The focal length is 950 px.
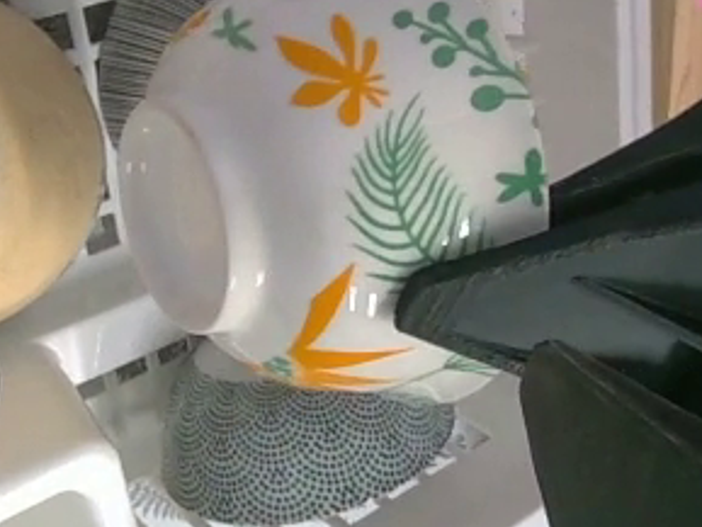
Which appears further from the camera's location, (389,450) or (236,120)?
(389,450)

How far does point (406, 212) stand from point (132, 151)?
0.069m

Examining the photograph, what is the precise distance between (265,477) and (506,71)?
18.2 cm

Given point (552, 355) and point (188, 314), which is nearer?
point (552, 355)

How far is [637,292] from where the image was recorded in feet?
0.657

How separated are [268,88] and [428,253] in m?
0.046

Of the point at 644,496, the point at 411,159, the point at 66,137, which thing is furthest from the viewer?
the point at 66,137

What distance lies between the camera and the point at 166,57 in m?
0.212

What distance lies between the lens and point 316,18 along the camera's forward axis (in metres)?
0.195

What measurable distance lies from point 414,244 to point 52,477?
14.8cm

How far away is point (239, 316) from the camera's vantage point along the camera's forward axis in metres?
0.201

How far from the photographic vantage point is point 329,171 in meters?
0.185

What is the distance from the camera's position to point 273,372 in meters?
0.215

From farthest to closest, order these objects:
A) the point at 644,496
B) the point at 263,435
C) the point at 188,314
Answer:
the point at 263,435 → the point at 188,314 → the point at 644,496

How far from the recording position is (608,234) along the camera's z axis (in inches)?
7.46

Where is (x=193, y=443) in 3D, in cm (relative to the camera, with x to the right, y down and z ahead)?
(-5.7, 6.4, 33.7)

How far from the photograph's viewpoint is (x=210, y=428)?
1.092 ft

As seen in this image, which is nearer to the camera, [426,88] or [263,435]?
[426,88]

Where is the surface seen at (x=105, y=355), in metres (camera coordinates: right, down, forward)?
(-0.092, 0.034, 0.348)

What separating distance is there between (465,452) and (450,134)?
0.223m

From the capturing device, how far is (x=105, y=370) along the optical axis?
13.78 inches

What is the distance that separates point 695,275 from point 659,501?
11.0 cm

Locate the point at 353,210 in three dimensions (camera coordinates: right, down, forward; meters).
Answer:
(0.000, -0.011, 0.186)
